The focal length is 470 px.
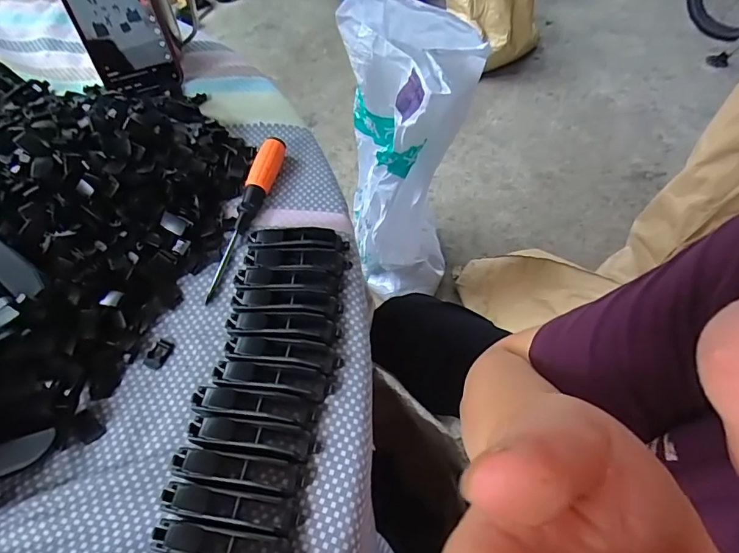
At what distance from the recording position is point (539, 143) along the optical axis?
1.615 meters

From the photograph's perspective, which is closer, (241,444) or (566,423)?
(566,423)

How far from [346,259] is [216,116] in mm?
223

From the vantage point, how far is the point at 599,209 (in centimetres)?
145.6

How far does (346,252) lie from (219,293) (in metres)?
0.098

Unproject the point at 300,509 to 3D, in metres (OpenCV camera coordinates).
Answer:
(-0.038, 0.129, 0.259)

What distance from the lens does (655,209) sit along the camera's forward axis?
1.099m

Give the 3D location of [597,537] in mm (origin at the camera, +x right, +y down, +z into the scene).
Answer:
(51, 58, 104)

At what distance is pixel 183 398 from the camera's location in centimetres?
29.9

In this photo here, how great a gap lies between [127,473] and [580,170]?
1.566 meters

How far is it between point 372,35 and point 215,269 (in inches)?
23.20

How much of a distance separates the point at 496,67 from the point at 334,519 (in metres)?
1.947

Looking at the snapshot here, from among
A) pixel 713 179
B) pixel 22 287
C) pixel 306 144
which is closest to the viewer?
pixel 22 287

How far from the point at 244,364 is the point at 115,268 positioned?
0.393 ft

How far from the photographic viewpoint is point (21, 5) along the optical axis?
0.611 meters

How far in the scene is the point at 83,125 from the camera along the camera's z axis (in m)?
0.373

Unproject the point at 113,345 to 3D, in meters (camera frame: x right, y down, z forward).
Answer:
(-0.170, 0.046, 0.311)

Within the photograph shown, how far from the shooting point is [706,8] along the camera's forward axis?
2.101 m

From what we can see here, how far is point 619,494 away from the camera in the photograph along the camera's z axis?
10.7 cm

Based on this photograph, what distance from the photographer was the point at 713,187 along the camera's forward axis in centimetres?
97.0

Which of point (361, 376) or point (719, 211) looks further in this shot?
point (719, 211)

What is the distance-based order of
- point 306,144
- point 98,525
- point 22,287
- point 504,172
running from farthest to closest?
point 504,172 > point 306,144 > point 22,287 > point 98,525

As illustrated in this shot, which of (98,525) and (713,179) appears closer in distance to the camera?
(98,525)
